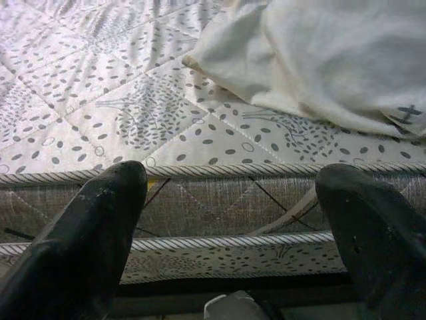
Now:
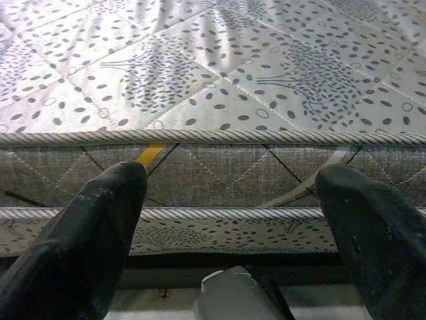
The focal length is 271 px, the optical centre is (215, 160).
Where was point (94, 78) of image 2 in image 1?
[90, 117]
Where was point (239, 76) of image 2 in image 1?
[226, 111]
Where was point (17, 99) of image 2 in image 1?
[18, 140]
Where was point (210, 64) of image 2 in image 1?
[198, 100]
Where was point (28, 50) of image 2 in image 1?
[28, 91]
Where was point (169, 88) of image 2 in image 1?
[160, 125]
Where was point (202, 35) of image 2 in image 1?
[191, 72]
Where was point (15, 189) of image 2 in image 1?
[14, 226]
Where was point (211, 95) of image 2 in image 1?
[199, 130]
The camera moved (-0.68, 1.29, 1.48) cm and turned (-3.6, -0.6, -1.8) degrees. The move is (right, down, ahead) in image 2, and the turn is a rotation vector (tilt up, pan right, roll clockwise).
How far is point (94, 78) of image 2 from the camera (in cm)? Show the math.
Same point in image 1: (90, 117)
Lens distortion: small
Corrected for the turn = (90, 117) rotated by (3.6, 0.6, 1.8) degrees = (94, 96)
Shift in y = 96 - 78 = 18 px
Pixels from centre = 96 - 160 = -64 px
Depth = (focal length · move down - pixels from centre · move ahead) / shift = (271 · 1.29 - (-64) · 1.48) / 18 = (349.59 - (-94.72)) / 18 = 444.31 / 18 = 24.7 cm
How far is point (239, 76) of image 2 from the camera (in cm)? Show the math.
Same point in image 1: (226, 111)
Lens distortion: small
Corrected for the turn = (226, 111) rotated by (3.6, 0.6, 1.8) degrees = (231, 94)
Shift in y = 94 - 76 = 18 px
Pixels from centre = 94 - 160 = -66 px
Depth = (focal length · move down - pixels from centre · move ahead) / shift = (271 · 1.29 - (-66) · 1.48) / 18 = (349.59 - (-97.68)) / 18 = 447.27 / 18 = 24.8 cm
